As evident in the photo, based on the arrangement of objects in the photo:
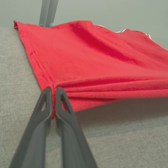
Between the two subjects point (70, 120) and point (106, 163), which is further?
point (106, 163)

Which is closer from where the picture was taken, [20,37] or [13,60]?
[13,60]

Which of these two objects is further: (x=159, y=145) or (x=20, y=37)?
(x=20, y=37)

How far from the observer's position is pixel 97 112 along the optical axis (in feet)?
0.64

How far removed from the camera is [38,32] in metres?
0.28

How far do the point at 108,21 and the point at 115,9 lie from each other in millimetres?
58

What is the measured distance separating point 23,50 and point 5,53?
0.03 meters

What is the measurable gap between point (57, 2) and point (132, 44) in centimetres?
40.2

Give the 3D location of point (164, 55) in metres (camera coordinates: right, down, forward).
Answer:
(0.158, -0.057, 0.336)

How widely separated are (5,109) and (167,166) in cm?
19.0

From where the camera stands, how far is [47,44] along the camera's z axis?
0.838 ft

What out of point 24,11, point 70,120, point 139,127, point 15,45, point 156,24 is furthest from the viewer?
point 156,24

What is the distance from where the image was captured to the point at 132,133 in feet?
0.63

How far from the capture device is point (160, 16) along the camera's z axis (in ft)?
2.98

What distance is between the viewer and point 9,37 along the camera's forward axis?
9.82 inches

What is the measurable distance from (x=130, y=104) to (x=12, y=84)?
0.543ft

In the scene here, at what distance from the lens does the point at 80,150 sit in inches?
2.49

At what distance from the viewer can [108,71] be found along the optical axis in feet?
0.76

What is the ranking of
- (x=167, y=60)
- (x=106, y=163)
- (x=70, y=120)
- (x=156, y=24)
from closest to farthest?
(x=70, y=120), (x=106, y=163), (x=167, y=60), (x=156, y=24)

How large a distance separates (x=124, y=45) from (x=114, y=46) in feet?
0.12

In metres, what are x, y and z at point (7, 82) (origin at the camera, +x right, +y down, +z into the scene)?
(-0.097, -0.002, 0.172)

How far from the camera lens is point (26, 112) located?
6.11 inches

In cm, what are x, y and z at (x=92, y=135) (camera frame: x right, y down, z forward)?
(0.9, 5.7, 16.9)
